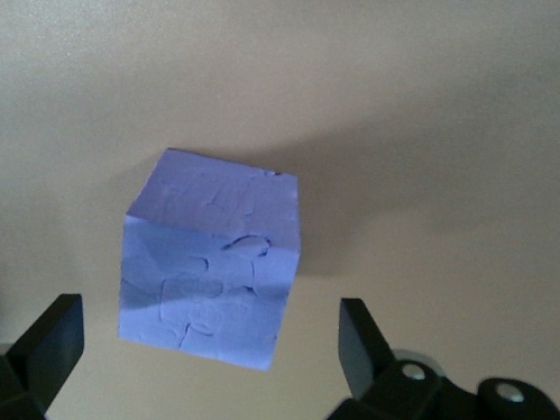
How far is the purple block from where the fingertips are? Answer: Looks like 32 mm.
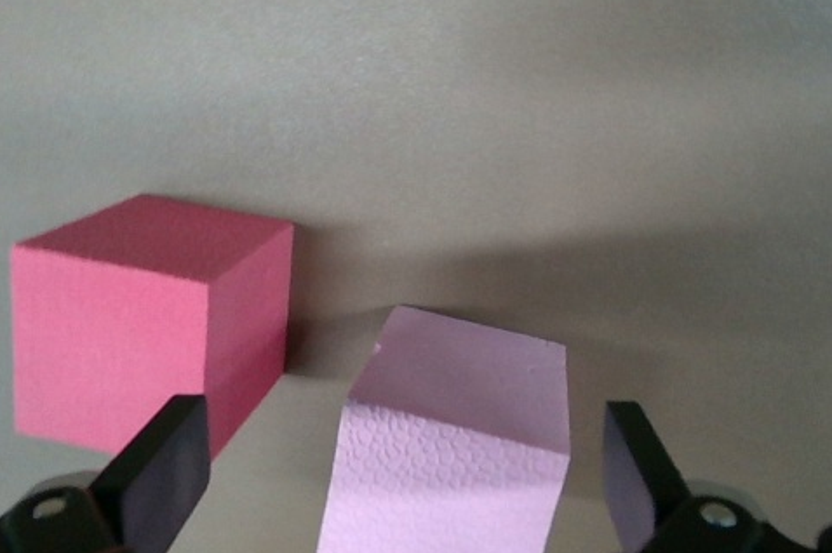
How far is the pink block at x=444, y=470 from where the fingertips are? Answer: Looks like 22 mm.
